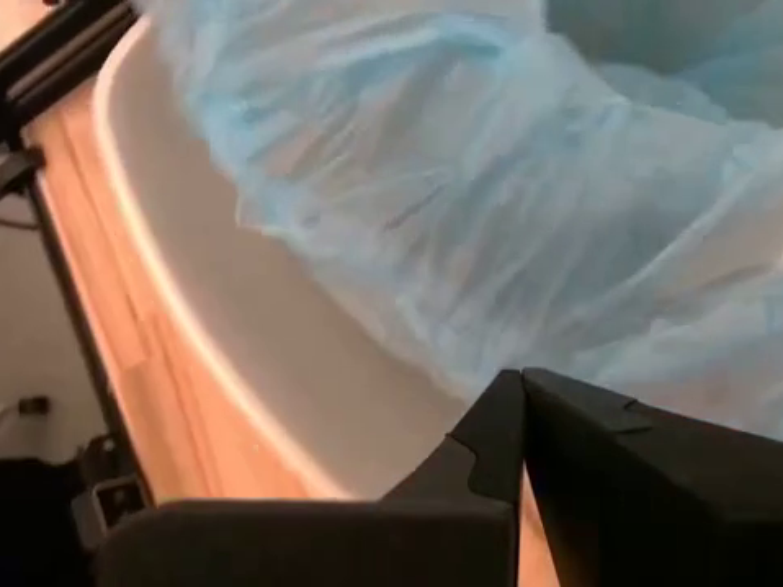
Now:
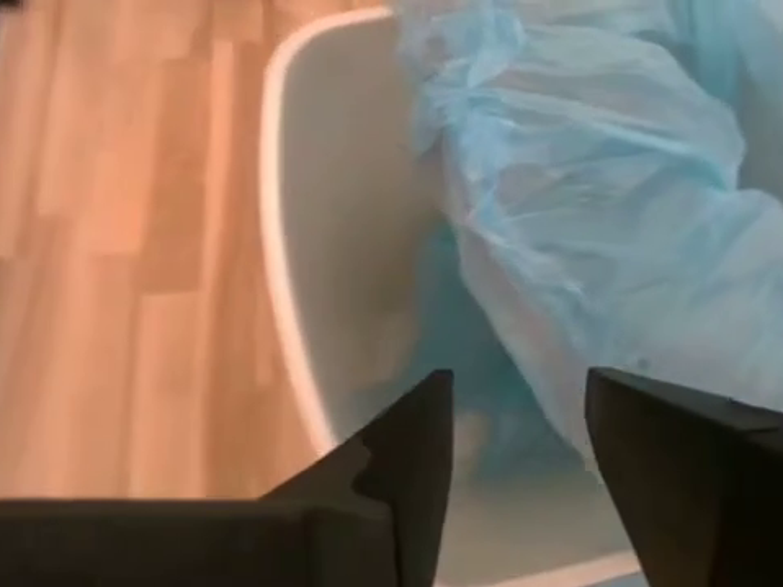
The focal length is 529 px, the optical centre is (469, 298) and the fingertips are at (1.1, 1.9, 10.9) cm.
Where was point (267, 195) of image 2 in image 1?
[145, 243]
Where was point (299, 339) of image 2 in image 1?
[223, 358]
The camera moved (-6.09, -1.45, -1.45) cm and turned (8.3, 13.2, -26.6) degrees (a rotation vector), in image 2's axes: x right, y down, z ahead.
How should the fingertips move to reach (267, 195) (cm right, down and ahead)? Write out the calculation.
Same point in image 1: (145, 243)
Lens distortion: small
With the camera's turn undone = (145, 243) rotated by (-8.3, -13.2, 26.6) degrees = (19, 123)
Shift in x = 19 - 267 = -248 px
Pixels from centre = 19 - 469 = -450 px
Depth = (focal length × move right - pixels from centre × move ahead) / shift = (529 × (-6.09) - (-450) × (-1.45)) / (-248) = (-3221.61 - 652.5) / (-248) = -3874.11 / (-248) = 15.6 cm
Right of the camera = (x - centre x) × depth / focal length = (267 - 469) × 15.6 / 529 = -6.0 cm
Down from the camera = (y - centre y) × depth / focal length = (195 - 298) × 15.6 / 529 = -3.0 cm
Offset = (right, down, depth) - fingertips = (-6.0, -3.0, 15.6) - (1.1, 1.9, 10.9) = (-7.1, -4.9, 4.7) cm
If I closed now, would that point be between the fingertips? no
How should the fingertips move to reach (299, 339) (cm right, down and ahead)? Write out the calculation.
Same point in image 1: (223, 358)
Lens distortion: small
With the camera's turn undone = (223, 358) rotated by (-8.3, -13.2, 26.6) degrees = (33, 281)
Shift in x = 33 - 299 = -266 px
Pixels from centre = 33 - 469 = -436 px
Depth = (focal length × move right - pixels from centre × move ahead) / shift = (529 × (-6.09) - (-436) × (-1.45)) / (-266) = (-3221.61 - 632.2) / (-266) = -3853.81 / (-266) = 14.5 cm
Right of the camera = (x - centre x) × depth / focal length = (299 - 469) × 14.5 / 529 = -4.7 cm
Down from the camera = (y - centre y) × depth / focal length = (339 - 298) × 14.5 / 529 = 1.1 cm
Offset = (right, down, depth) - fingertips = (-4.7, 1.1, 14.5) - (1.1, 1.9, 10.9) = (-5.8, -0.8, 3.6) cm
If I closed now, would that point be between the fingertips? no
